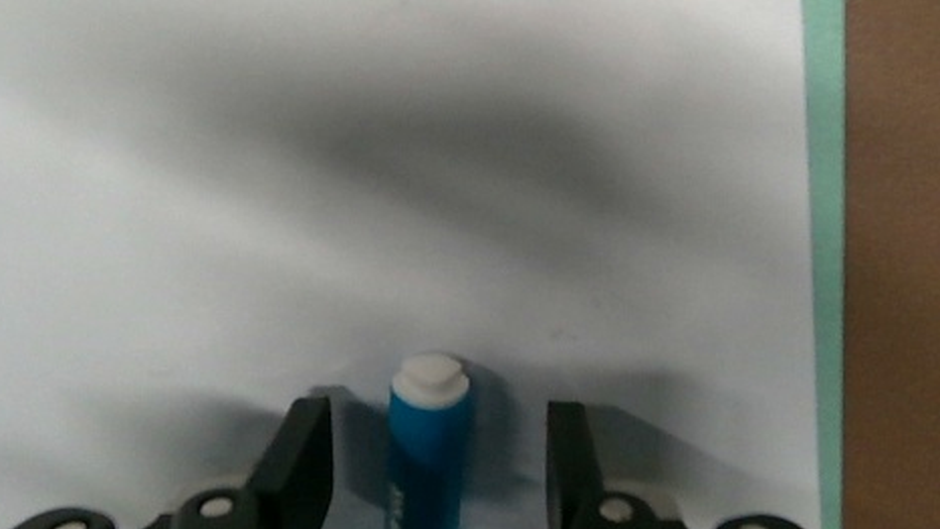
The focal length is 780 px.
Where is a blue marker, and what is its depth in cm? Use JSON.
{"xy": [430, 412], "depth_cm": 15.1}
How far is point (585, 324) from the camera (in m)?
0.160
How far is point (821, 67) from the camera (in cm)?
15.0
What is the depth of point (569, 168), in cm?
15.4
